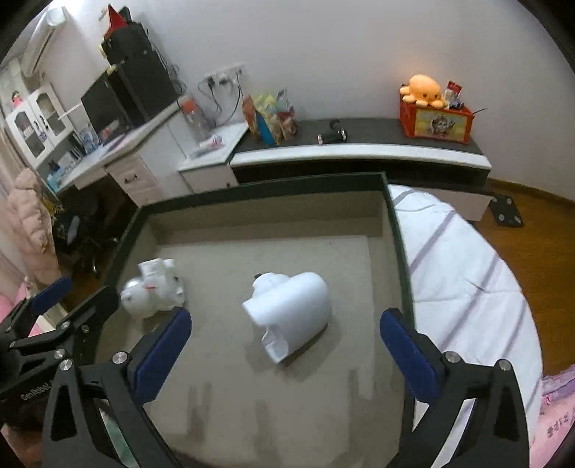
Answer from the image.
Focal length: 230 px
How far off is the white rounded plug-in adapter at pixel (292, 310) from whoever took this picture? 5.2 inches
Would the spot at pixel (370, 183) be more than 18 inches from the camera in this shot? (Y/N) N
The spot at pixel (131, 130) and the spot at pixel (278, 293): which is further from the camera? the spot at pixel (131, 130)
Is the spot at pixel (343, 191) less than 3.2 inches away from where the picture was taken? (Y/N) N
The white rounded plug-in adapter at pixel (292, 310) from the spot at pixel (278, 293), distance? 0.5 inches
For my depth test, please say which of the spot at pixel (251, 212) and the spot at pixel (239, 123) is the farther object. the spot at pixel (239, 123)
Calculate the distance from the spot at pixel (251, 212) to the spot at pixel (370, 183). 4.8 inches
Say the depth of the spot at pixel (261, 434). 4.7 inches
